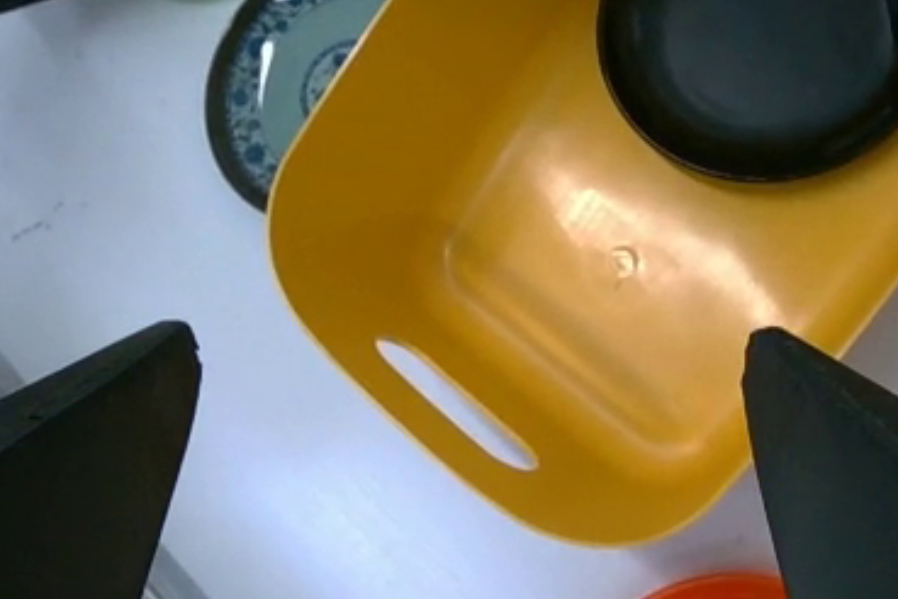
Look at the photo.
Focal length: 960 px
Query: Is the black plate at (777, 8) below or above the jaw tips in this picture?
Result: above
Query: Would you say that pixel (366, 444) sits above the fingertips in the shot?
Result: no
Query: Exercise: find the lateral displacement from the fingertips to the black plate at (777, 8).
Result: right 0.124 m
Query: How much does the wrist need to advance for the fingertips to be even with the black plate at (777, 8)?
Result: 0.259 m
